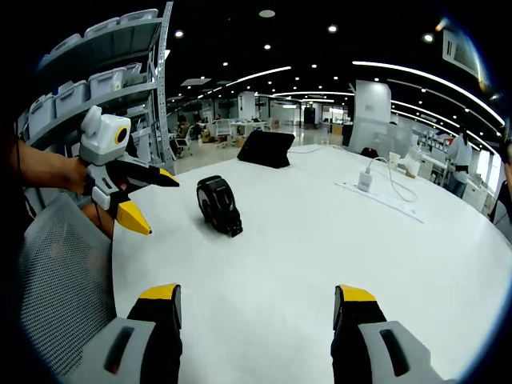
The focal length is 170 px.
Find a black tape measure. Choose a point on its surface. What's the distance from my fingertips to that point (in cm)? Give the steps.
Where the fingertips would meet: pixel (263, 281), depth ≈ 12.5 cm
Black tape measure: pixel (216, 199), depth ≈ 26.8 cm
Forward = object depth − fingertip depth = 26.8 − 12.5 = 14.3 cm
Right of the fingertips ≈ -7.1 cm
Down from the fingertips ≈ -6.9 cm
Straight-line distance = √(forward² + right² + down²) = √(14.3² + (-7.1)² + (-6.9)²) = 17.4 cm
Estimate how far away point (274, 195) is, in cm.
41.1
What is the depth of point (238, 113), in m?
5.14
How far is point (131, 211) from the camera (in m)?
0.15
